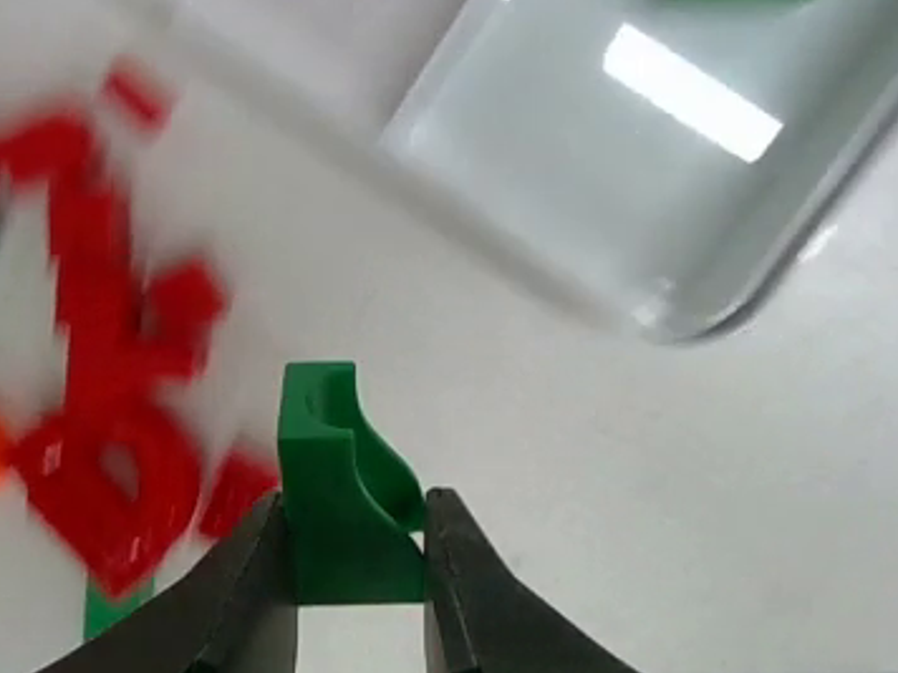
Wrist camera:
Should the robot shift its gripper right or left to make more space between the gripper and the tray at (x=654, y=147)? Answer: left
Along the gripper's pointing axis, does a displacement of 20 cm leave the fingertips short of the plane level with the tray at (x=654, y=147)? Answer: no
